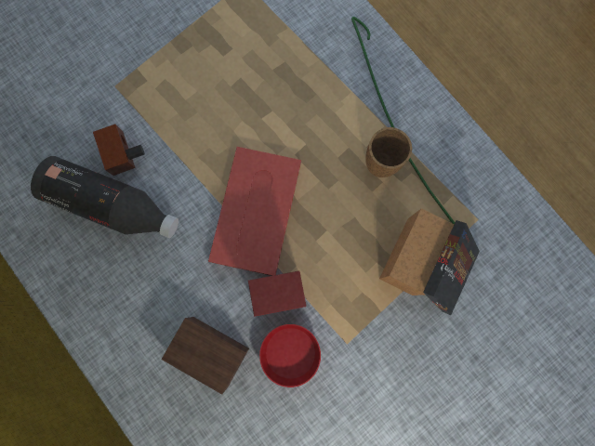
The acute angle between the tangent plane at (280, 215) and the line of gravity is 90 degrees.
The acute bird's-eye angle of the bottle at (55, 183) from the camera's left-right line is 22 degrees.
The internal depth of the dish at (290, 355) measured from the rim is 28 mm.
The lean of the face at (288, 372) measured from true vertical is 90 degrees.
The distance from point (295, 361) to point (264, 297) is 136 mm.
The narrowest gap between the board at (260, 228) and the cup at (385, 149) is 94 mm.
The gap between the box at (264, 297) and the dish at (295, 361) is 19 mm.
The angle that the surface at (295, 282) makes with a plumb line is 90 degrees.
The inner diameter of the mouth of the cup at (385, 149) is 51 mm.
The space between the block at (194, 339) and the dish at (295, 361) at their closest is 17 mm.
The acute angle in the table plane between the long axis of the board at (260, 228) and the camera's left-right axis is 78 degrees.
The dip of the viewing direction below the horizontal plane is 81 degrees.
